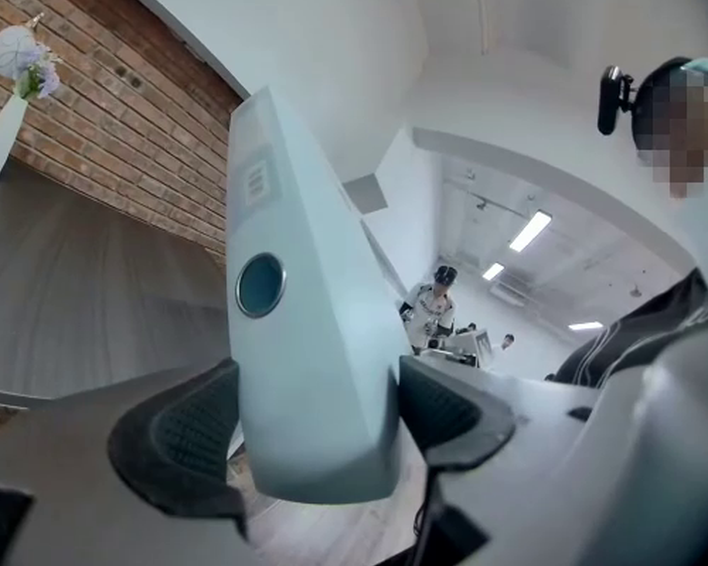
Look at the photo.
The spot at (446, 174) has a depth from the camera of 3.10 meters.
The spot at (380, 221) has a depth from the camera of 2.00 meters.
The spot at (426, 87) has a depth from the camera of 1.29 meters.
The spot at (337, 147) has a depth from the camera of 1.12 meters.
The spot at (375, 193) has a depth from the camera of 1.37 meters.
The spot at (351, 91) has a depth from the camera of 0.96 meters.
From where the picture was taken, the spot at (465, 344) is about 0.31 meters away.
